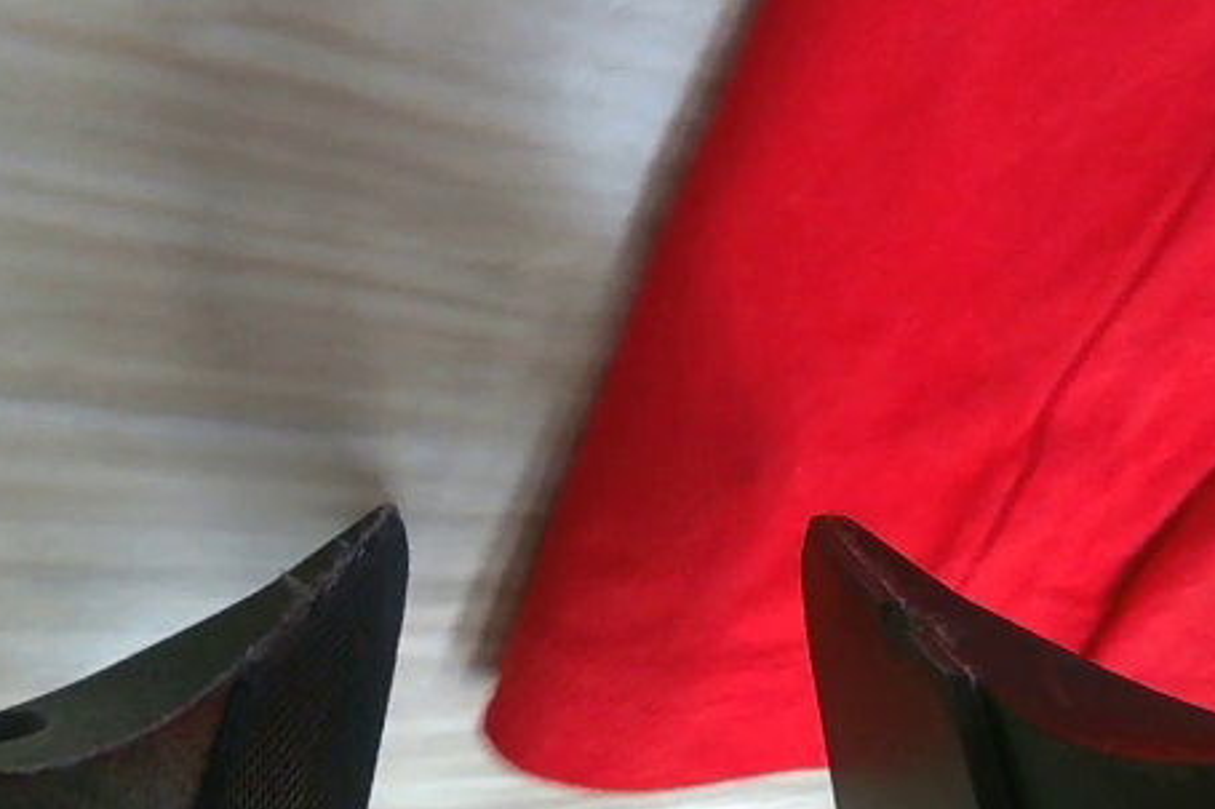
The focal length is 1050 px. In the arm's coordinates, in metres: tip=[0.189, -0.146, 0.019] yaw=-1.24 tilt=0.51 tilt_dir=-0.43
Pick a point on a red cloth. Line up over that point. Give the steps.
Red cloth: pixel (1066, 271)
Going straight down, the gripper lands at: (598, 521)
Offset right in the image ≈ 0.079 m
Offset up in the image ≈ 0.028 m
Image right, in the arm's axes = (cos(yaw), sin(yaw)) = (cos(-1.24), sin(-1.24)) = (0.325, -0.946)
Image up, in the arm's axes = (-sin(yaw), cos(yaw)) = (0.946, 0.325)
Move = offset right × image right + offset up × image up = 0.079 × (0.325, -0.946) + 0.028 × (0.946, 0.325) = (0.052, -0.066) m
Goal = tip + move = (0.189, -0.146) + (0.052, -0.066) = (0.241, -0.212) m
Distance to move = √(0.052² + (-0.066)²) = 0.084 m
Already lined up (within 0.02 m)? 0.084 ≥ 0.02, so no
